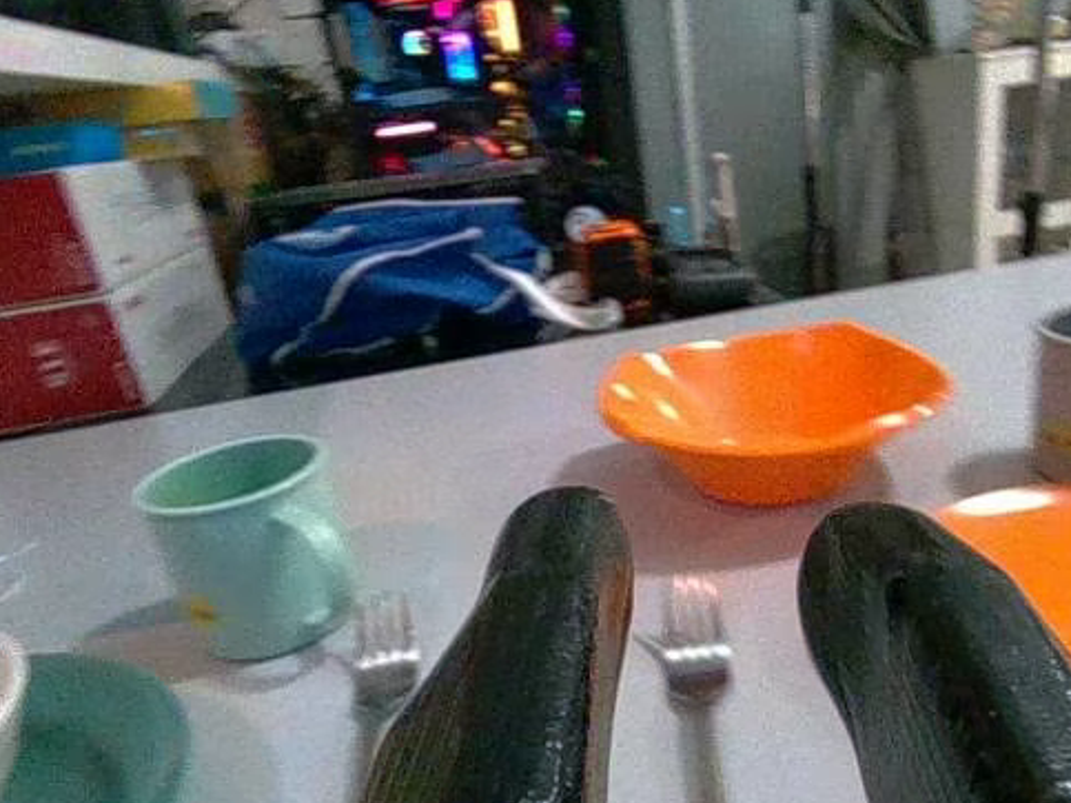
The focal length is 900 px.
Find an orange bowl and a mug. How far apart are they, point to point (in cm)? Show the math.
Orange bowl: pixel (768, 415), depth ≈ 53.3 cm
Mug: pixel (240, 513), depth ≈ 35.4 cm
Gap in the image plane ≈ 23.7 cm
Depth gap = 53.3 - 35.4 = 17.9 cm
Straight-line distance = sqrt(gap in the image plane^2 + depth gap^2) = sqrt(23.7^2 + 17.9^2) = 29.7 cm
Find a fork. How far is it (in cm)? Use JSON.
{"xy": [692, 648], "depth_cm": 34.8}
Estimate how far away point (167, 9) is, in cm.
94.2
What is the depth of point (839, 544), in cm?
9.5
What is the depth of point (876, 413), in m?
0.490
